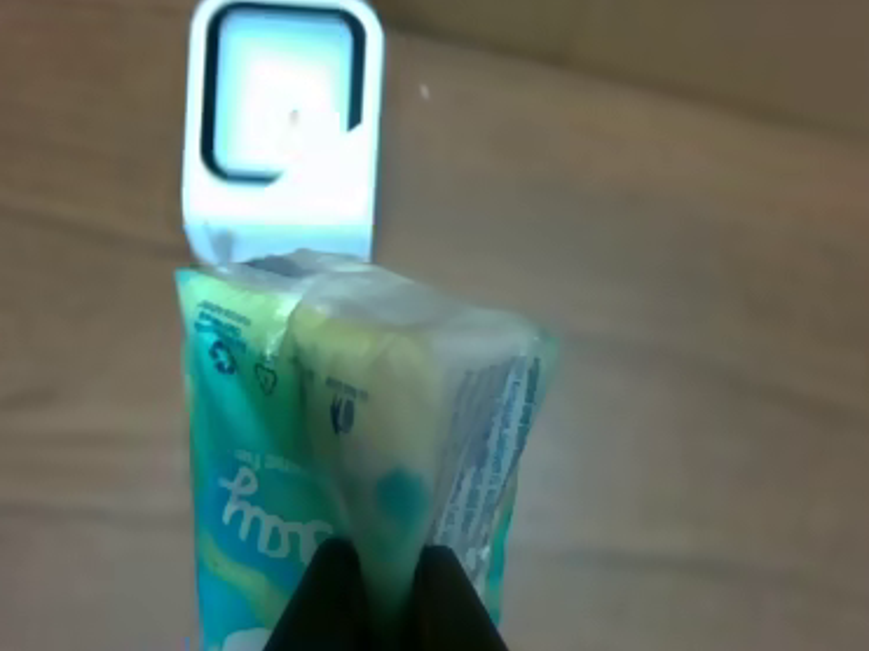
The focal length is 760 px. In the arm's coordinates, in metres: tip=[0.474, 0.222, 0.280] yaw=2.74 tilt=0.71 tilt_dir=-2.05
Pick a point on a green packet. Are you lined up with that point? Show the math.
Green packet: at (345, 450)
Spot straight below the gripper: (406, 583)
Gap right in the image ≈ -0.008 m
Gap up in the image ≈ 0.016 m
Image right, in the arm's axes = (cos(yaw), sin(yaw)) = (cos(2.74), sin(2.74)) = (-0.920, 0.391)
Image up, in the arm's axes = (-sin(yaw), cos(yaw)) = (-0.391, -0.920)
Move = gap right × image right + gap up × image up = -0.008 × (-0.920, 0.391) + 0.016 × (-0.391, -0.920) = (0.001, -0.018) m
New position = tip + move = (0.474, 0.222) + (0.001, -0.018) = (0.475, 0.204) m
Distance to move = √(0.001² + (-0.018)²) = 0.018 m
Lined up (within 0.02 m)? 0.018 < 0.02, so yes
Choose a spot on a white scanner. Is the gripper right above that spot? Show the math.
White scanner: at (282, 122)
Spot straight below the gripper: (406, 583)
Gap right in the image ≈ -0.045 m
Gap up in the image ≈ 0.184 m
Image right, in the arm's axes = (cos(yaw), sin(yaw)) = (cos(2.74), sin(2.74)) = (-0.920, 0.391)
Image up, in the arm's axes = (-sin(yaw), cos(yaw)) = (-0.391, -0.920)
Move = gap right × image right + gap up × image up = -0.045 × (-0.920, 0.391) + 0.184 × (-0.391, -0.920) = (-0.031, -0.187) m
New position = tip + move = (0.474, 0.222) + (-0.031, -0.187) = (0.443, 0.035) m
Distance to move = √((-0.031)² + (-0.187)²) = 0.190 m
Lined up (within 0.02 m)? 0.190 ≥ 0.02, so no
